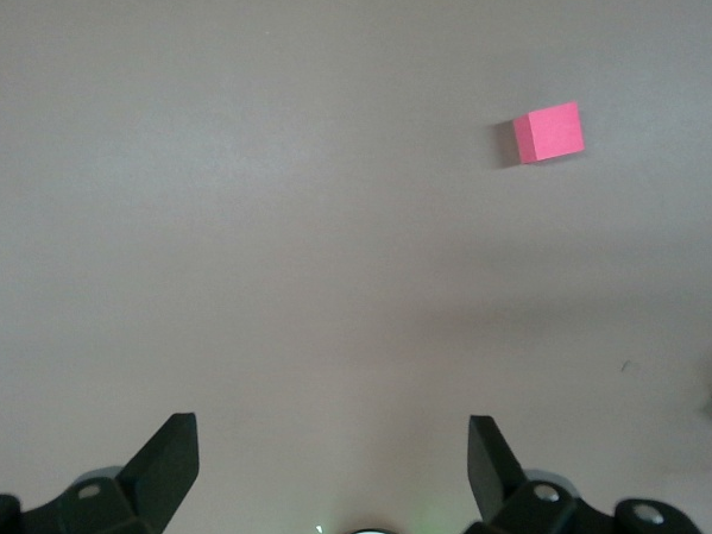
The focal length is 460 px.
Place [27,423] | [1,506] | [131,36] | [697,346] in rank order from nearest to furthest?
[1,506] → [131,36] → [697,346] → [27,423]

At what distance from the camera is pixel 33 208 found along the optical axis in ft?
2.134

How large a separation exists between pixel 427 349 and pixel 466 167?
0.858 ft

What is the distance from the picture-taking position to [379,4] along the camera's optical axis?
592 millimetres

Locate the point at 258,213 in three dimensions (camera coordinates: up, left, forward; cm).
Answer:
(7.4, 13.5, 64.1)

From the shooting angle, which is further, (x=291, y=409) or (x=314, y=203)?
(x=291, y=409)

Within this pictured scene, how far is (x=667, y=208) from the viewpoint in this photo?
24.48 inches

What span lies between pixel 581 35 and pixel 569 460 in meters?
0.602

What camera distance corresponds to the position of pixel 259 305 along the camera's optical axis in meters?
0.662

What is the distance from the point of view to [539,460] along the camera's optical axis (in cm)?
68.8

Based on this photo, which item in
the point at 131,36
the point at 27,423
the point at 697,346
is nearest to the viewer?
the point at 131,36

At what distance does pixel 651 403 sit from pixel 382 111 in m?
0.576

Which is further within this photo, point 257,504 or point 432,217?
point 257,504

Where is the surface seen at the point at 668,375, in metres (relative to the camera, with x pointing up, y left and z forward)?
(-0.158, -0.455, 0.660)

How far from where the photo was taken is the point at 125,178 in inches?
25.18

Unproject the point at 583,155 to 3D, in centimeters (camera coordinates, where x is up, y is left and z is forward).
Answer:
(15.1, -30.6, 61.4)

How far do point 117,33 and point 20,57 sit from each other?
0.136 metres

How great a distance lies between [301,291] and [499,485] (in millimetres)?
554

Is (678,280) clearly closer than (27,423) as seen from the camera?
Yes

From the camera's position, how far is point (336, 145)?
62.3 cm

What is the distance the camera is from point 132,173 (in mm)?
638

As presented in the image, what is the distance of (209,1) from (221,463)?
0.656 m

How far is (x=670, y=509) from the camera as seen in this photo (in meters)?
0.096
